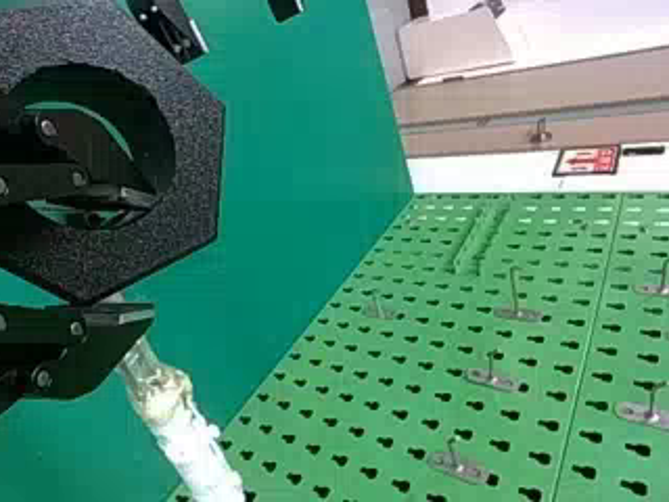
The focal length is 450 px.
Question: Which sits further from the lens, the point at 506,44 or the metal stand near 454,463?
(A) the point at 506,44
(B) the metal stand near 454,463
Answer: (A) the point at 506,44

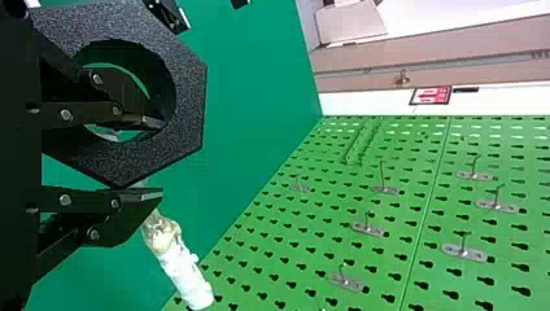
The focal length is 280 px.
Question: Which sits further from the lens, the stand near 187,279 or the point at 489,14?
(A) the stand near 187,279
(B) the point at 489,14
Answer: (B) the point at 489,14

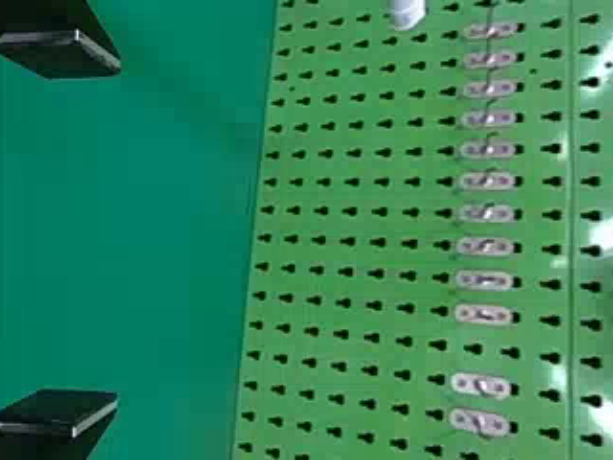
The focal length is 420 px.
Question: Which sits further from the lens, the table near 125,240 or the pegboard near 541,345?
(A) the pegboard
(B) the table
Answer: (A) the pegboard

